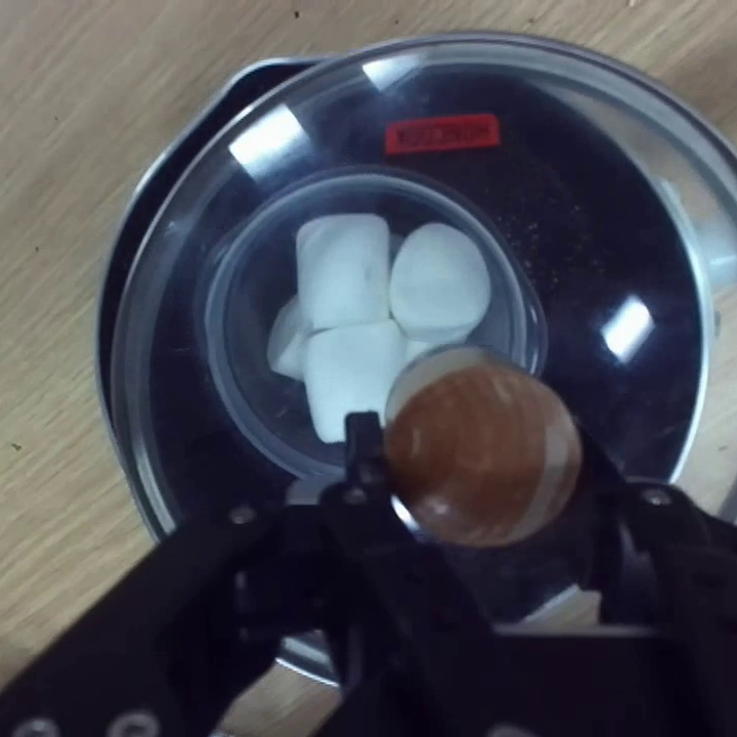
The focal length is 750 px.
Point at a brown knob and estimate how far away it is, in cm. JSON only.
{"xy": [482, 441], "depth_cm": 14.1}
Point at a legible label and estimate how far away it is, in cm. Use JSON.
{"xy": [460, 131], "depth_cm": 18.3}
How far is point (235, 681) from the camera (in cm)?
11.4
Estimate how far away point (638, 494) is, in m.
0.128
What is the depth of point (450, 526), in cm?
14.5
